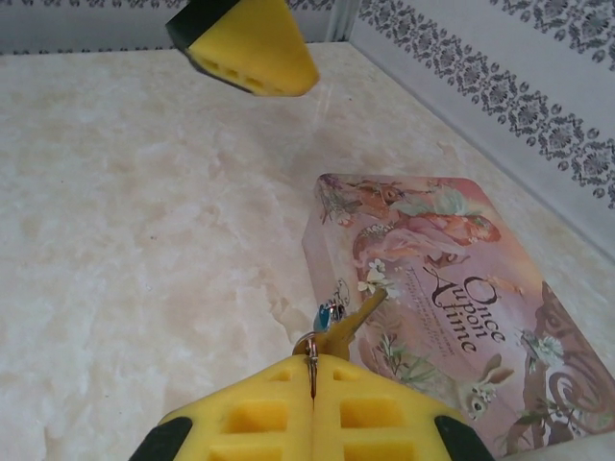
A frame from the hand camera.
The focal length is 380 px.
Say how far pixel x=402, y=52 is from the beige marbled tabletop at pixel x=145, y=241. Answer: about 0.621 m
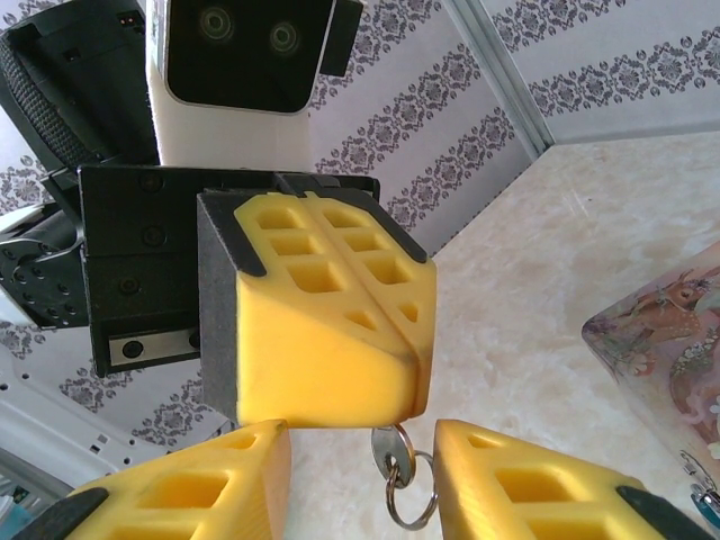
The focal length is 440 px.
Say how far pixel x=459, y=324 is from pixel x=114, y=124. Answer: about 0.471 m
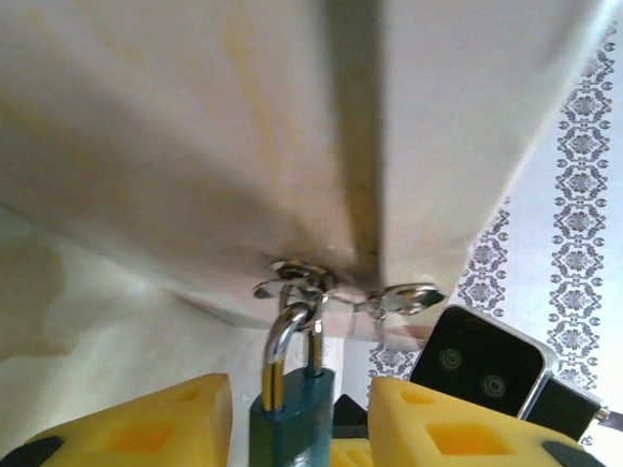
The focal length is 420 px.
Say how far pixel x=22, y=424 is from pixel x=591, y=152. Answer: about 0.772 m
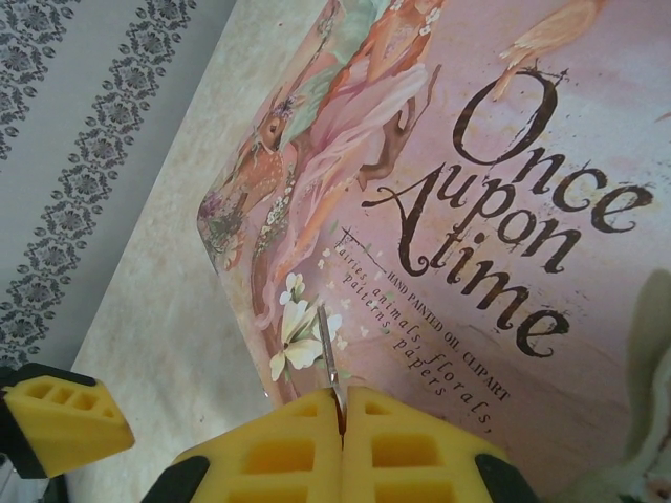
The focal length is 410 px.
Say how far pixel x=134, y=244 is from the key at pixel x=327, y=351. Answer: about 0.537 m
